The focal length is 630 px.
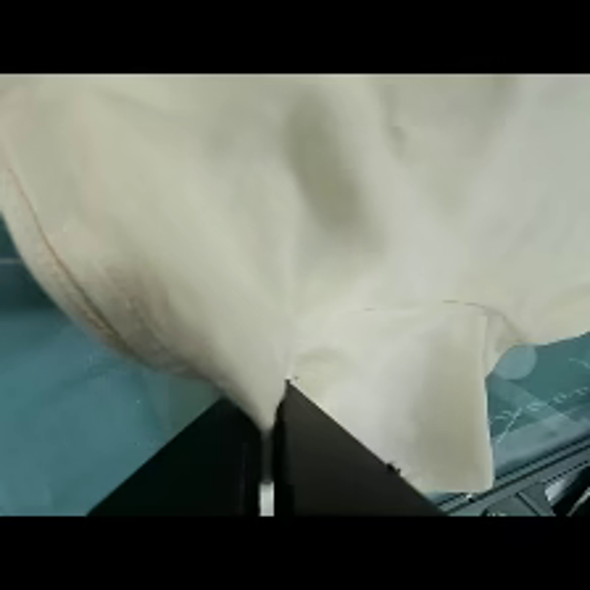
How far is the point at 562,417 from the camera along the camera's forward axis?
1.490 ft

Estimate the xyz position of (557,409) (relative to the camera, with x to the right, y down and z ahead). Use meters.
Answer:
(0.193, 0.072, 0.434)

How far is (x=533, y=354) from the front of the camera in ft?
1.13

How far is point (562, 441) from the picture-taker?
0.49 meters

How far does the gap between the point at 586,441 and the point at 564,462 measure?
0.107 feet

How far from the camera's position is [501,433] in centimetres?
39.4

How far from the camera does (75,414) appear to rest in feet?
0.55

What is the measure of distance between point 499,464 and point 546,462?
3.55 inches

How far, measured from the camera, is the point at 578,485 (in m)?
0.62

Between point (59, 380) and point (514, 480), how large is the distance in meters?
0.39

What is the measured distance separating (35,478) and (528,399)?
30.3 cm

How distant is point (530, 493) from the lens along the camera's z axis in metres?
0.45

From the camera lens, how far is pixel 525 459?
46.2cm

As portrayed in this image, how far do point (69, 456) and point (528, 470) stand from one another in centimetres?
38.7

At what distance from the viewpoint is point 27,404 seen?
6.23 inches

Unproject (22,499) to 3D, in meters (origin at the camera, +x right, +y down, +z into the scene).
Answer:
(-0.071, 0.054, 0.177)

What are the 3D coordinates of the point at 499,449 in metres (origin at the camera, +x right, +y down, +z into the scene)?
(0.145, 0.093, 0.409)
